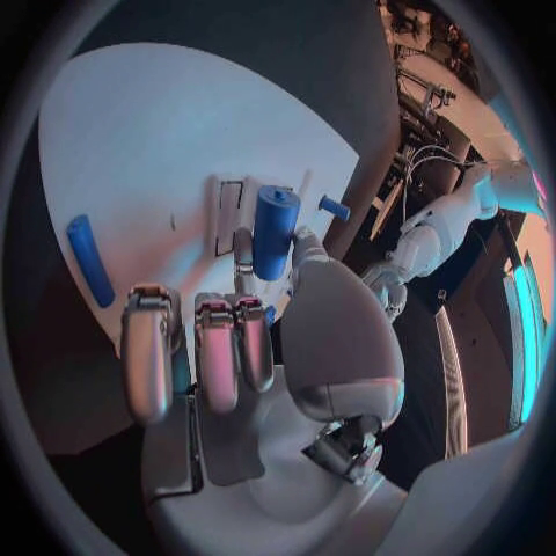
(1) Point (187,316) and point (217,254): which of them is farther from the lens?
1: point (187,316)
2: point (217,254)
Solution: 1
(2) Point (185,117) and point (306,138): which of them is farther from the lens?
1: point (185,117)
2: point (306,138)
Solution: 2
(3) Point (374,174) and point (323,178): which of them is farther from the lens?
1: point (374,174)
2: point (323,178)
Solution: 1
(4) What's the distance to point (382,125) from the camera position?
1: 9.5 inches
2: 4.6 inches
Solution: 1
(5) What's the straight distance from point (374,174) over to point (306,138)?
1: 7.2 inches
2: 14.9 inches
Solution: 2
